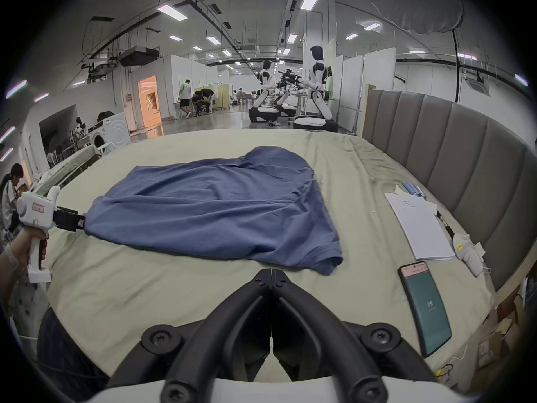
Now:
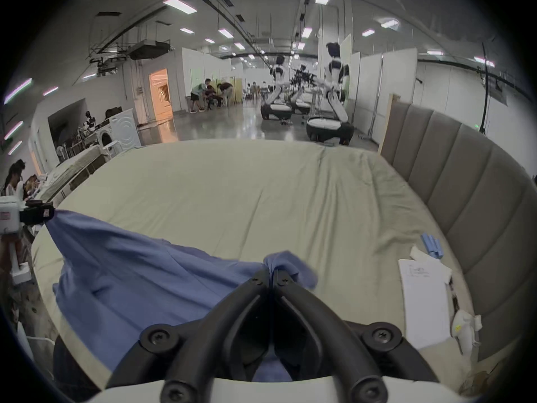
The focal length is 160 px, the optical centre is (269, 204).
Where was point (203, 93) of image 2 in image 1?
[192, 98]
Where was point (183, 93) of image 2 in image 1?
[171, 99]
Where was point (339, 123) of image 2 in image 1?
[324, 120]
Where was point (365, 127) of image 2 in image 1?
[349, 125]
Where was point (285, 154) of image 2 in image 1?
[277, 136]
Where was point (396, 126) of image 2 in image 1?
[373, 110]
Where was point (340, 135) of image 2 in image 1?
[325, 129]
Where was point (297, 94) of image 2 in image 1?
[283, 97]
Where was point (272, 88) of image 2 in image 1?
[259, 92]
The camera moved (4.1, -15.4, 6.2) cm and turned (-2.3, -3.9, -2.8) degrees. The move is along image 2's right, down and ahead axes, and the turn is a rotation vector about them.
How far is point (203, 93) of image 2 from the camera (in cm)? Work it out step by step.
In image 1: (192, 98)
Lens distortion: too large to triangulate
Depth ≈ 513.5 cm
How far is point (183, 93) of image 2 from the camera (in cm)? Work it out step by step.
In image 1: (171, 99)
Lens distortion: too large to triangulate
Depth ≈ 510.3 cm
